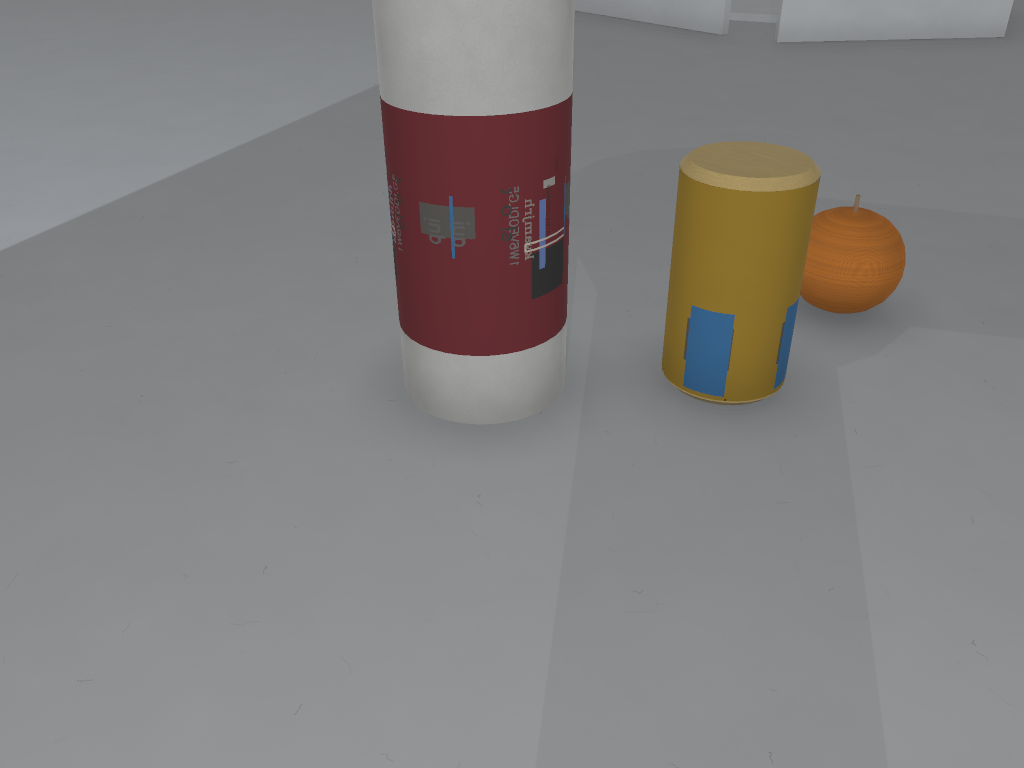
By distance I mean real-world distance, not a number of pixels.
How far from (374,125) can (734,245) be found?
2.011 feet

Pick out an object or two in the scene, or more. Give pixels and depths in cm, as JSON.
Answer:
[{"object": "can", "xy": [737, 269], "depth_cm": 42.0}]

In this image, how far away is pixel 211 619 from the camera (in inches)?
13.32

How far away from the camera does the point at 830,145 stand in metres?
0.858

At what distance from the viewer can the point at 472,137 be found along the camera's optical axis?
37.5 centimetres

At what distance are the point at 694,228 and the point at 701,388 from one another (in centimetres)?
8.5

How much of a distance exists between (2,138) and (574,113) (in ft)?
1.949

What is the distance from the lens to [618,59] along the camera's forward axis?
1.208 m

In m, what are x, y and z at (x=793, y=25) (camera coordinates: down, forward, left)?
(-0.516, 1.275, -0.405)

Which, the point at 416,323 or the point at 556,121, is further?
the point at 416,323

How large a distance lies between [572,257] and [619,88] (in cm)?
51.6

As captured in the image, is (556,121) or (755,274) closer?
(556,121)

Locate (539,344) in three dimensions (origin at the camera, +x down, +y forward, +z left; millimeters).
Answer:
(-20, 439, -14)

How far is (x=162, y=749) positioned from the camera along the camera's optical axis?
29.0 cm

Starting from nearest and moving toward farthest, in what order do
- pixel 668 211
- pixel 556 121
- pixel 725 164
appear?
pixel 556 121 → pixel 725 164 → pixel 668 211

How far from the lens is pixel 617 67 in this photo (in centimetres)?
116.5

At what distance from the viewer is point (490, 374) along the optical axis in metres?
0.435

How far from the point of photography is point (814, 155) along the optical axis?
83.1 centimetres
